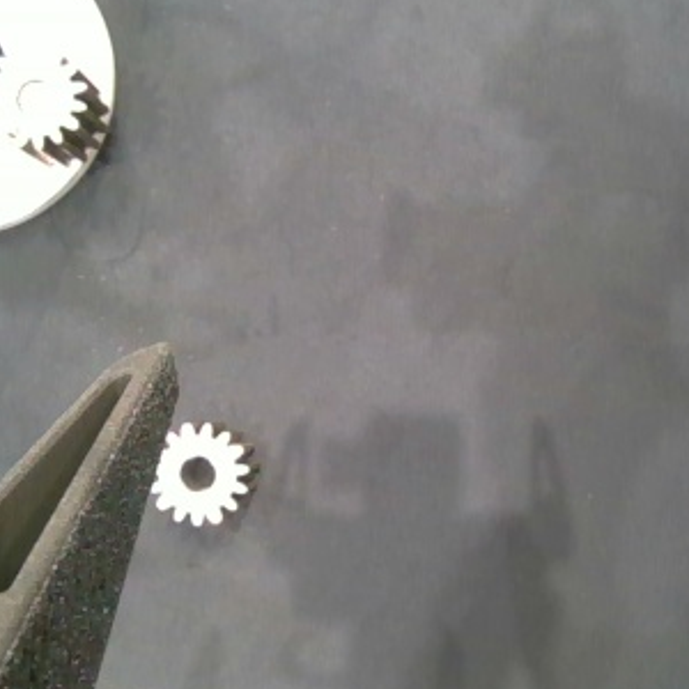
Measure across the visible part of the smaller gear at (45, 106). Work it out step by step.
Real span ≈ 3.6 cm
Endpoints: (17, 140), (76, 70)
Apparent span = √((76 − 17)² + (140 − 70)²) = 92 px
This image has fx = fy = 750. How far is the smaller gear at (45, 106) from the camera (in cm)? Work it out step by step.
Depth = focal length × real span / apparent span = 750 × 3.6 / 92 = 29.3 cm
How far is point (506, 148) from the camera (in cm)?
32.5
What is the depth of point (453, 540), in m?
0.325
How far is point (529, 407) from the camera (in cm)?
32.5
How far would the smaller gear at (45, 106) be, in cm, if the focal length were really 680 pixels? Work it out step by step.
Depth = focal length × real span / apparent span = 680 × 3.6 / 92 = 26.6 cm
